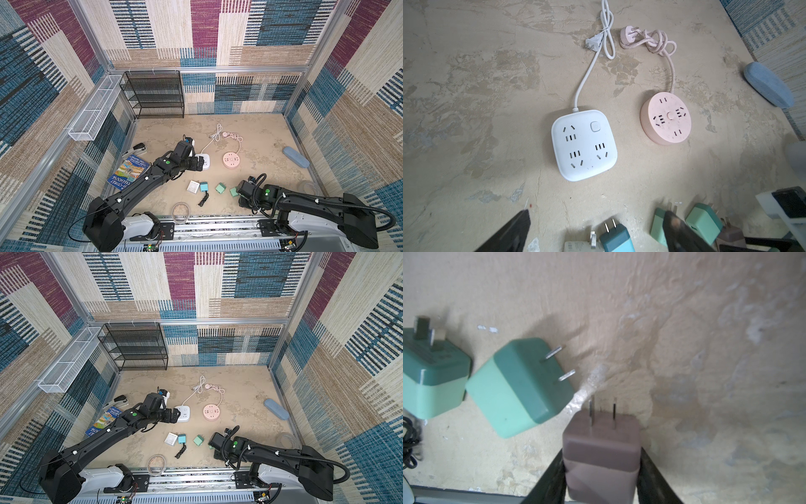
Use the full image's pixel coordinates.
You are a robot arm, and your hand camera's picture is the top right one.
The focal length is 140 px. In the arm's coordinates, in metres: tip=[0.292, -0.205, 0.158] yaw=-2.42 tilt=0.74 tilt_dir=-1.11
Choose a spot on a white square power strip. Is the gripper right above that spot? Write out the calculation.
White square power strip: at (584, 145)
Going straight down, the gripper lands at: (576, 180)
Gap right in the image ≈ 0.011 m
Gap up in the image ≈ 0.047 m
Image right, in the arm's axes = (cos(yaw), sin(yaw)) = (cos(-2.42), sin(-2.42)) = (-0.751, -0.661)
Image up, in the arm's axes = (-sin(yaw), cos(yaw)) = (0.661, -0.751)
Move = gap right × image right + gap up × image up = 0.011 × (-0.751, -0.661) + 0.047 × (0.661, -0.751) = (0.023, -0.043) m
New position = tip + move = (0.292, -0.205) + (0.023, -0.043) = (0.315, -0.248) m
Length of the move = √(0.023² + (-0.043)²) = 0.049 m
Lined up (within 0.02 m)? 0.049 ≥ 0.02, so no
